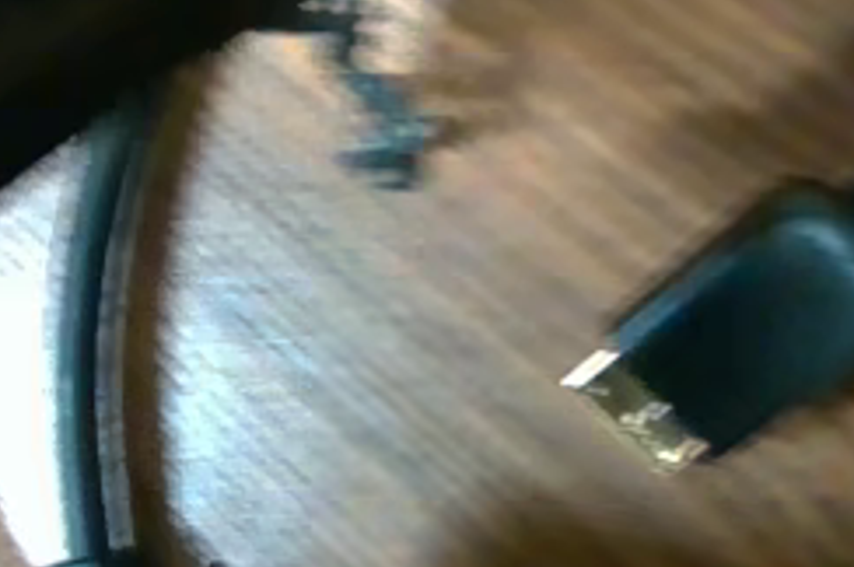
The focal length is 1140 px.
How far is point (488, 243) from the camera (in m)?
0.110
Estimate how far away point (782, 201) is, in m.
0.094
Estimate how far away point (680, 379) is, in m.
0.095
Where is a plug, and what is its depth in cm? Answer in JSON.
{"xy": [771, 323], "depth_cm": 9.2}
